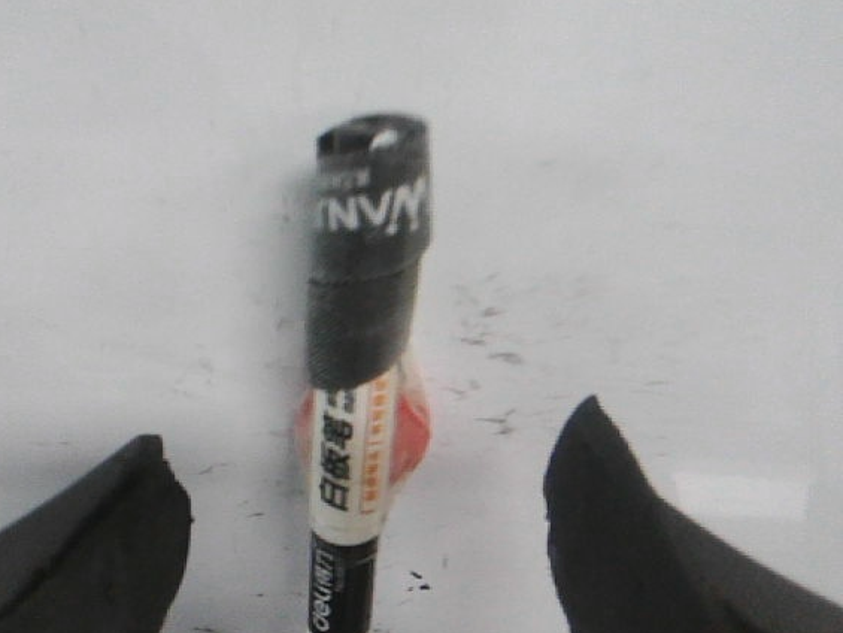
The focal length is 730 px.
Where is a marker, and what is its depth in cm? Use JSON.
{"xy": [363, 414], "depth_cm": 13.6}
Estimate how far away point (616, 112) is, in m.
0.133
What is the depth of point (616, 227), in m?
0.143
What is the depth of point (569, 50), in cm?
12.9
